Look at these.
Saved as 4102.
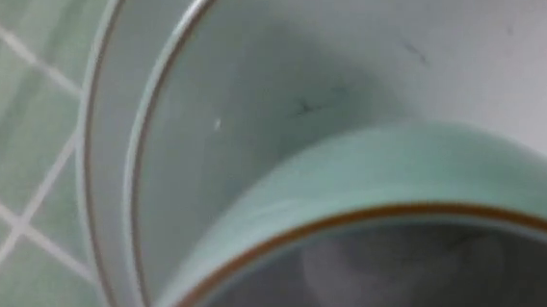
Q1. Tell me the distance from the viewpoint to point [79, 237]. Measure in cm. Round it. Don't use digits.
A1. twenty-three centimetres

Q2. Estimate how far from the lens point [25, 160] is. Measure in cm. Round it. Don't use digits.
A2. twenty-three centimetres

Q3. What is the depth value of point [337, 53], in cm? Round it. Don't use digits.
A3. eighteen centimetres

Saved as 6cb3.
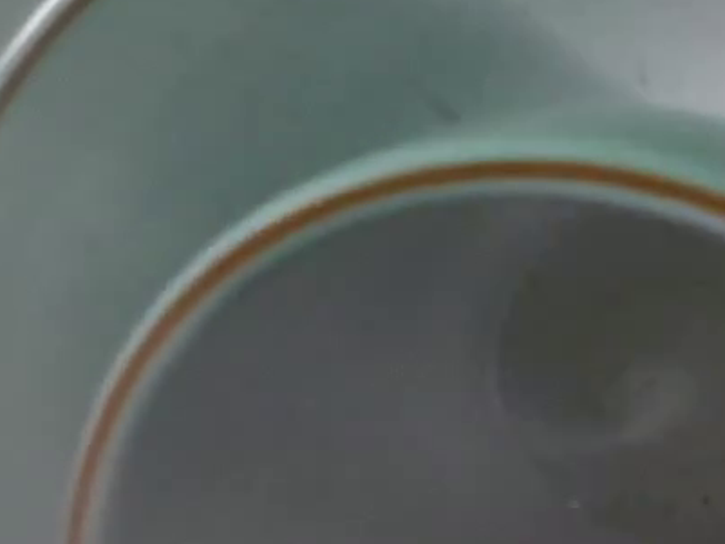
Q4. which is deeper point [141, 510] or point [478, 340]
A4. point [478, 340]

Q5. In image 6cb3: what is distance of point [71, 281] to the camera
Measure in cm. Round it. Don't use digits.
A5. seventeen centimetres

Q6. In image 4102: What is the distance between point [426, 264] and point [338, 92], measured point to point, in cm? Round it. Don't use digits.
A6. four centimetres

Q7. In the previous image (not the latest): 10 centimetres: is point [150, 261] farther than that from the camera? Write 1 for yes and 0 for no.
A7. 1

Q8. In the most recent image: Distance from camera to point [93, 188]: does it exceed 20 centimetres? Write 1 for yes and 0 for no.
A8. 0

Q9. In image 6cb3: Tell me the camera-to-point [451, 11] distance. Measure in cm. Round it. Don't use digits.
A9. sixteen centimetres

